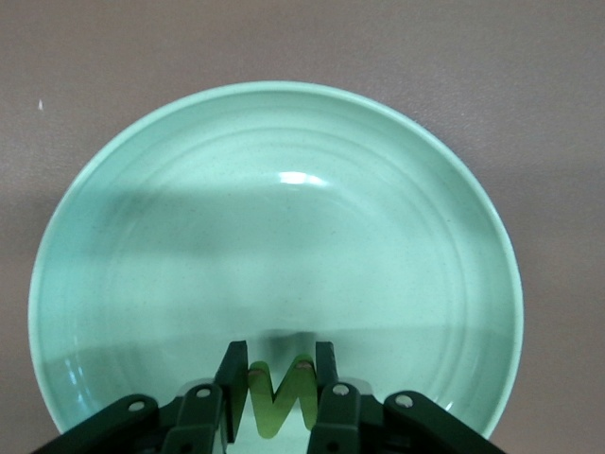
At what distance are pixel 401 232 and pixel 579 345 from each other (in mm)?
105

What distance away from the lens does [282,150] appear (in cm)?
15.5

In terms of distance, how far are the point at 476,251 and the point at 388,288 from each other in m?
0.041

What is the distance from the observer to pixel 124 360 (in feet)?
0.545

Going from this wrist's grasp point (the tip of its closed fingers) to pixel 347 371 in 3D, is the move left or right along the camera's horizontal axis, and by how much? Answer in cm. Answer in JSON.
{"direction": "right", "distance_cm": 3.1}

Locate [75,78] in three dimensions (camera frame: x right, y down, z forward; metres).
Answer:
(-0.099, -0.065, 0.157)

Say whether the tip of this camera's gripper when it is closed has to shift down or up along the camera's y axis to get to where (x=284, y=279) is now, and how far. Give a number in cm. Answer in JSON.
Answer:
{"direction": "up", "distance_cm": 3.7}

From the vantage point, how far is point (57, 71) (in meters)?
0.156

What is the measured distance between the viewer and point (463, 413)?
0.158m

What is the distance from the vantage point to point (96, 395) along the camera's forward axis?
0.529 feet

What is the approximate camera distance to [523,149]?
161mm

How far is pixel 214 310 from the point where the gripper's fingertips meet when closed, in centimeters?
3.8

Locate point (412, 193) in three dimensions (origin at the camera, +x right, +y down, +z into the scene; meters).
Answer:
(0.046, -0.015, 0.155)

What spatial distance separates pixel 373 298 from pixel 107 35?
16.2 centimetres

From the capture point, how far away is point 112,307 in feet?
0.532

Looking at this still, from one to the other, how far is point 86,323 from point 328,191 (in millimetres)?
121

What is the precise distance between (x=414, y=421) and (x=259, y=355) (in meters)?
0.087

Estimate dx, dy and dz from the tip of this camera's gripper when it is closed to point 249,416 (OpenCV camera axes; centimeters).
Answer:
(-1.6, 3.0, 0.9)

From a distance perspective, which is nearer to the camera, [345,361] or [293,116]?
[293,116]

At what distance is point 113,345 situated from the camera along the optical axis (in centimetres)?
16.5

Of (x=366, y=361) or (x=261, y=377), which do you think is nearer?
(x=261, y=377)

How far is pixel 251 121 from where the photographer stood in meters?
0.148

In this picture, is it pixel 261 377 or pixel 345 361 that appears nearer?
pixel 261 377

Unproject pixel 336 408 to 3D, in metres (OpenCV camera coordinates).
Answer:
(0.009, 0.053, 0.107)

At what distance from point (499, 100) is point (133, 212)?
0.165 meters
